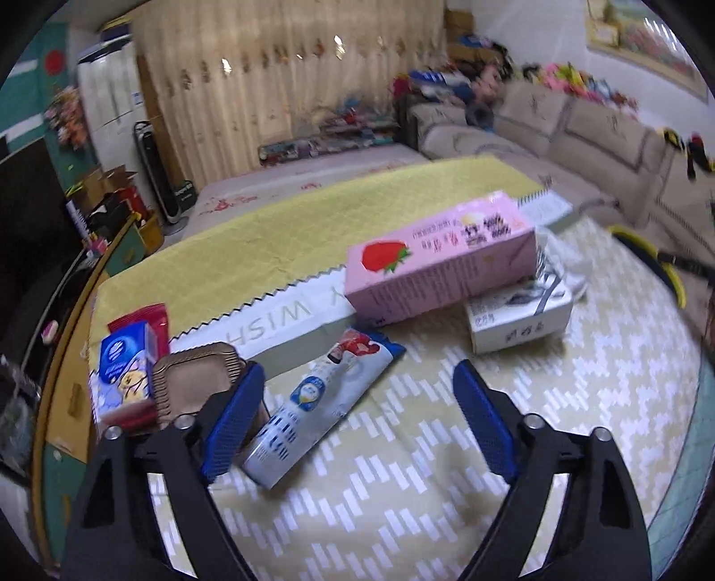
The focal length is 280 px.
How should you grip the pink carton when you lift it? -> Gently by its sides, without crushing it
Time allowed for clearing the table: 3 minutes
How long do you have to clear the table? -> 3 minutes
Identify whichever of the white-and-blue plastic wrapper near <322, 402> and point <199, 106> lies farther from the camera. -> point <199, 106>
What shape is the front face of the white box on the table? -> Rectangular
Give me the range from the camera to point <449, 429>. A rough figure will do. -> around 135 mm
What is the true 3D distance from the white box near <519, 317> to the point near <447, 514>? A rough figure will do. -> around 117 mm
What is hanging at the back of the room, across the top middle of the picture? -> It is a pale, patterned curtain.
